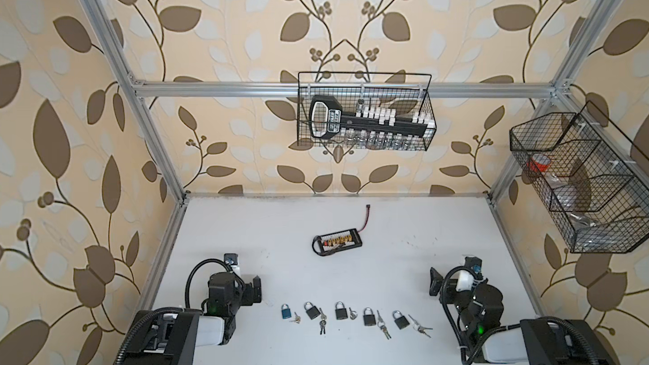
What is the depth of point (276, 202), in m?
1.227
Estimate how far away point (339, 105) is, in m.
0.853
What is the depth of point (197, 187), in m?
1.249
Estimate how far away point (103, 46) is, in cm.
83.9
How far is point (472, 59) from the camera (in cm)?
88.7
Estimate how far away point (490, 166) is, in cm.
116.5
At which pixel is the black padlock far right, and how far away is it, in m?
(401, 321), 0.919 m
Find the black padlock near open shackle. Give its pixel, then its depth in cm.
(341, 313), 93.5 cm
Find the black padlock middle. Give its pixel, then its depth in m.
(369, 319), 0.921 m
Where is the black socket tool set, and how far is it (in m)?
(327, 119), 0.864 m
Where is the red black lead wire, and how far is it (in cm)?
(368, 206), 119.4 cm
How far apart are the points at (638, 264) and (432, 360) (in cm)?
50.4
